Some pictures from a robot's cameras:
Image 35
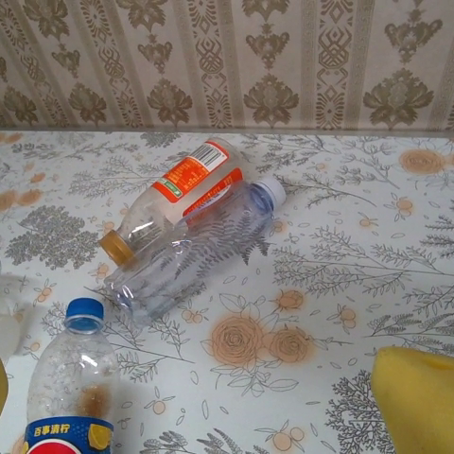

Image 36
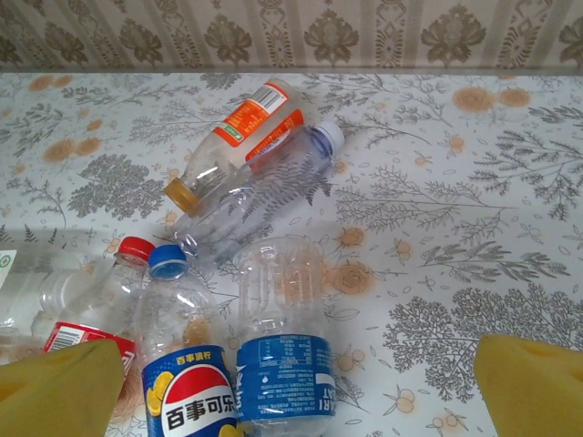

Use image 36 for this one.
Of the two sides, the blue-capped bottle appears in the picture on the left.
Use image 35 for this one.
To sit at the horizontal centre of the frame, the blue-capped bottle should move right.
